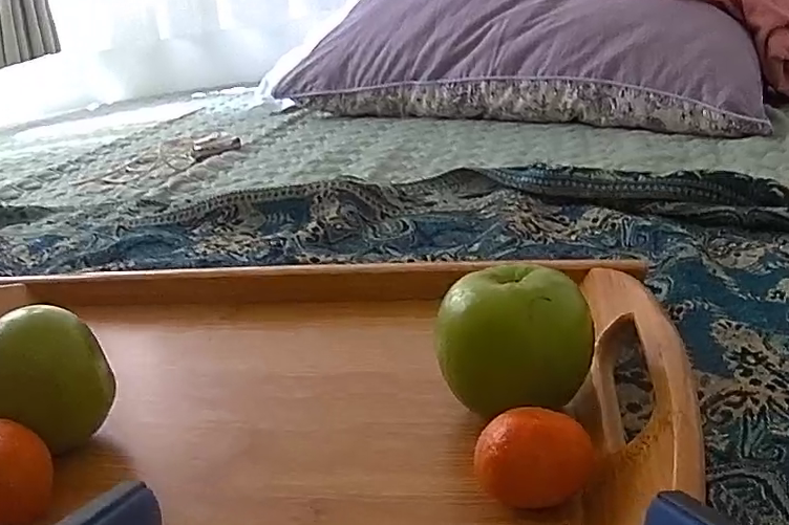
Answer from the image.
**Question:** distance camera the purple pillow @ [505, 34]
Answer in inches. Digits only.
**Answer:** 37.3

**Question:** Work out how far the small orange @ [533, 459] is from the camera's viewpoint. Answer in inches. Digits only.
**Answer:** 8.8

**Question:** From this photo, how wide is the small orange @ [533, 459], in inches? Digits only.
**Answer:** 1.4

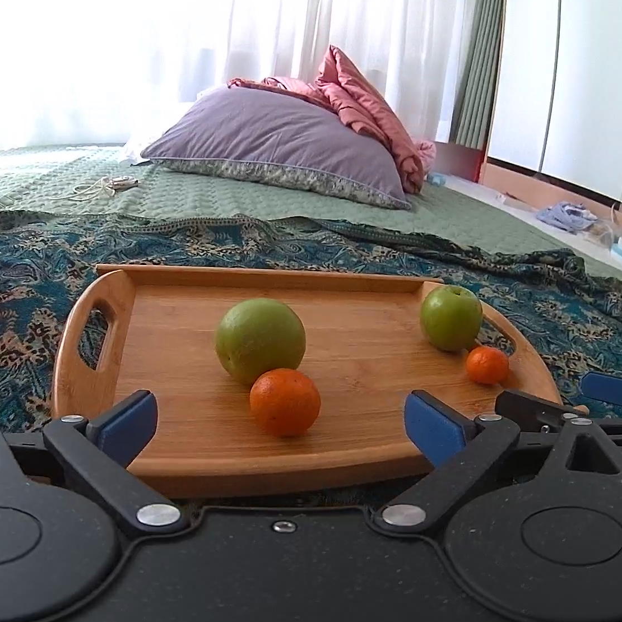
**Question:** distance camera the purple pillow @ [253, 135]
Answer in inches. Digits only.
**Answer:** 38.9

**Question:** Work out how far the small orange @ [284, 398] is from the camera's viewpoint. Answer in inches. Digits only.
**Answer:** 8.9

